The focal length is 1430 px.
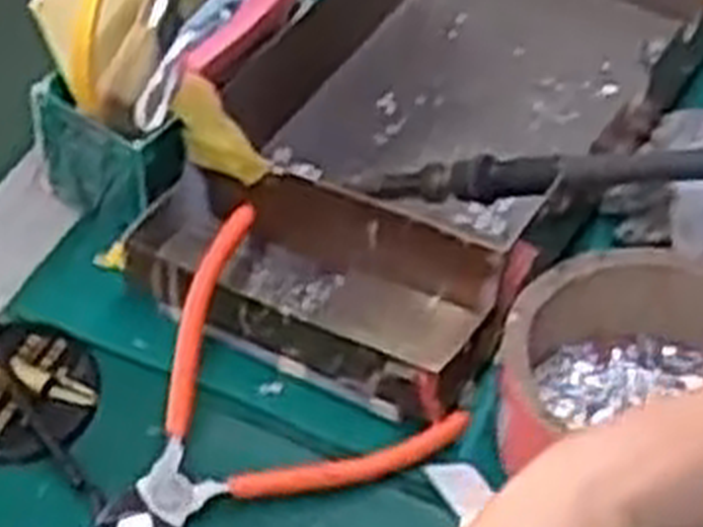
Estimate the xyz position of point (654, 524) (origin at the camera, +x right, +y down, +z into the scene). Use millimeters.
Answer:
(89, 77, 420)

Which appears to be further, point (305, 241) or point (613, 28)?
point (613, 28)

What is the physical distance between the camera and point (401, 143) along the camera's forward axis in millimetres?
721

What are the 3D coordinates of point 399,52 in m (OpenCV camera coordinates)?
(0.026, -0.114, 0.773)

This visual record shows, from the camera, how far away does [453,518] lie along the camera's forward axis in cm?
57.4

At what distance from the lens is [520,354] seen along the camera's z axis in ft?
1.890

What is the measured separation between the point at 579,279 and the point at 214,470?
173 millimetres

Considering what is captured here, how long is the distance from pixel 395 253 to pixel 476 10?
0.251 metres

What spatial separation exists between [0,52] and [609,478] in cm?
37.7

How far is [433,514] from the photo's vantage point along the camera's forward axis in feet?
1.896

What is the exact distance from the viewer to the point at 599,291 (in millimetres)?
611

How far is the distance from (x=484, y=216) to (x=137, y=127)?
16.8 cm

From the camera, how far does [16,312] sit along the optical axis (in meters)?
0.643

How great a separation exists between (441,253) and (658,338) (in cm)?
10.8

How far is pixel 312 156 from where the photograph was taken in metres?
0.695

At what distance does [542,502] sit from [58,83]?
33.5 centimetres

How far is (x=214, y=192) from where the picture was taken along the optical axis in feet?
2.131

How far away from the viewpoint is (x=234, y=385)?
62.3 cm

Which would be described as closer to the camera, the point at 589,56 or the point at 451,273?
the point at 451,273

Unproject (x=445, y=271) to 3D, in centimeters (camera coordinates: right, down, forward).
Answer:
(4.0, 0.3, 60.5)
